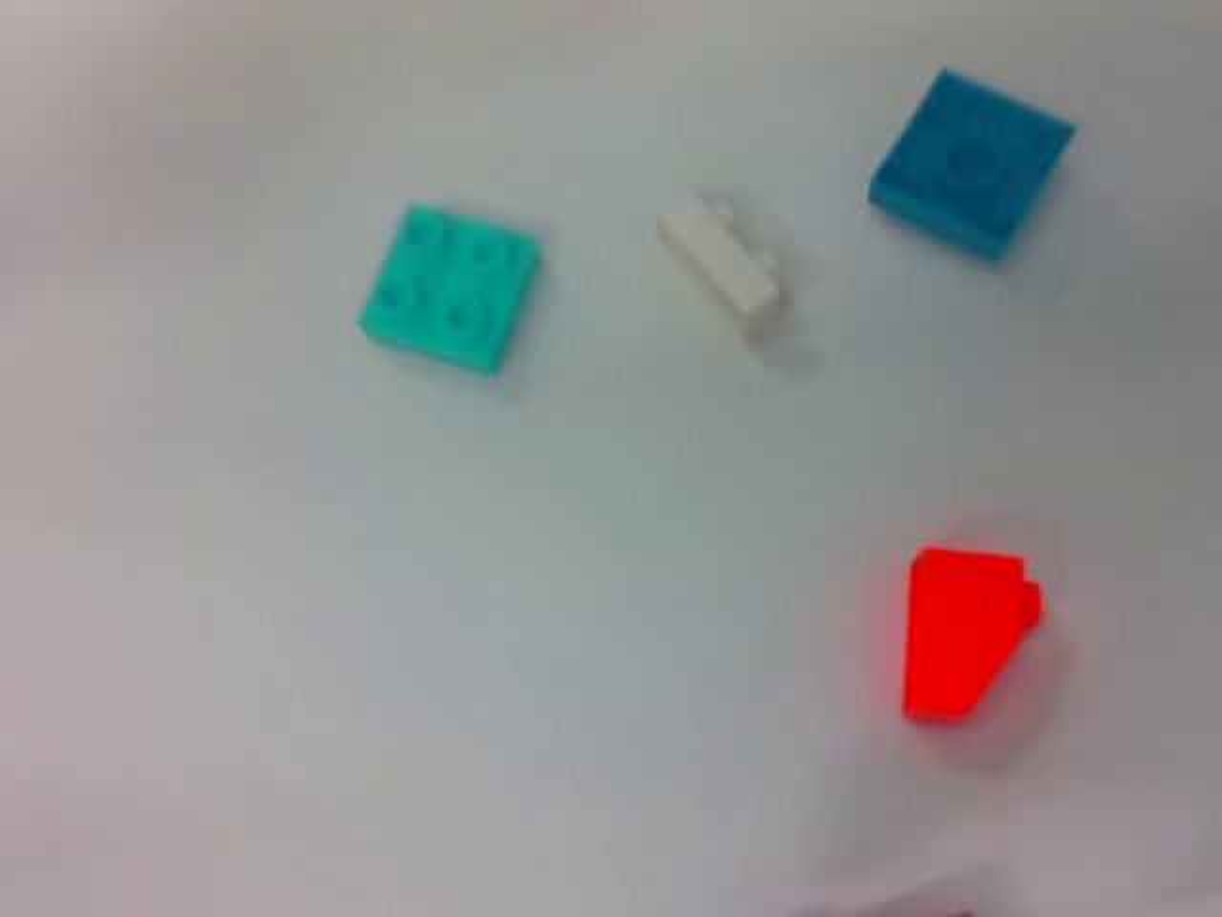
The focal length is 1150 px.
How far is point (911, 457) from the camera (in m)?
0.241
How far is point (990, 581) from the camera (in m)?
0.215
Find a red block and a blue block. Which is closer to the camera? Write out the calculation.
Red block: at (974, 606), depth: about 21.5 cm
Blue block: at (965, 172), depth: about 24.7 cm
Compare the depths: 21.5 < 24.7
Closer to the camera: red block
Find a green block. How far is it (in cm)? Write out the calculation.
Location: (447, 297)
Opposite edges: (384, 266), (520, 311)
Size in the image = sqrt((520 - 384)^2 + (311 - 266)^2) = 143 px
Physical size: about 3.2 cm
Depth = focal length * physical size / size in the image = 1150 * 3.2 / 143 = 25.7 cm
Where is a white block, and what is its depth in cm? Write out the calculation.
Location: (697, 230)
Opposite edges: (677, 204), (775, 316)
Size in the image = sqrt((775 - 677)^2 + (316 - 204)^2) = 149 px
Physical size: about 3.3 cm
Depth = focal length * physical size / size in the image = 1150 * 3.3 / 149 = 25.5 cm
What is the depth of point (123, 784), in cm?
23.9
